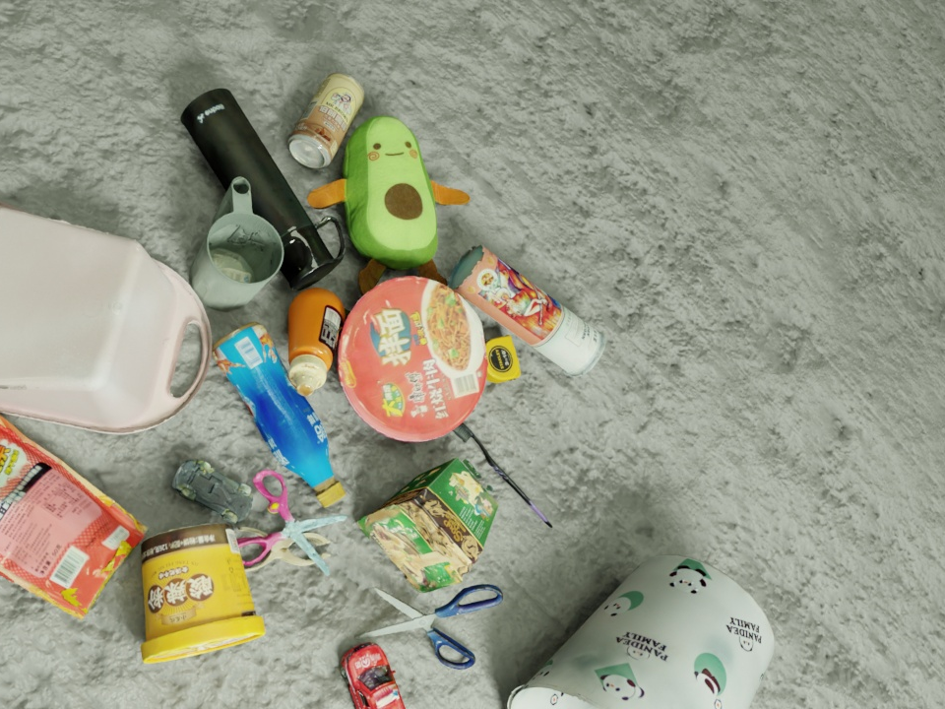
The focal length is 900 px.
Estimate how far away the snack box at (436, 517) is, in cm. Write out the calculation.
Edges: (394, 564), (489, 491)
Physical size across the line of sight: about 13.8 cm
Apparent size = sqrt((489 - 394)^2 + (564 - 491)^2) = 120 px
Distance from the camera = focal length * physical size / apparent size = 900 * 13.8 / 120 = 103.5 cm
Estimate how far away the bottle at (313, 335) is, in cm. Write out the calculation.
Edges: (327, 290), (300, 394)
Physical size across the line of sight: about 12.1 cm
Apparent size = sqrt((327 - 300)^2 + (394 - 290)^2) = 107 px
Distance from the camera = focal length * physical size / apparent size = 900 * 12.1 / 107 = 101.8 cm
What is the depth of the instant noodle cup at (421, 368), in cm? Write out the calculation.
Edges: (411, 275), (411, 441)
Physical size across the line of sight: about 19.8 cm
Apparent size = 441 - 275 = 166 px
Distance from the camera = focal length * physical size / apparent size = 900 * 19.8 / 166 = 107.3 cm
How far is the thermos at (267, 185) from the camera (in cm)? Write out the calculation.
Edges: (205, 92), (329, 273)
Physical size across the line of sight: about 25.5 cm
Apparent size = sqrt((329 - 205)^2 + (273 - 92)^2) = 219 px
Distance from the camera = focal length * physical size / apparent size = 900 * 25.5 / 219 = 104.8 cm
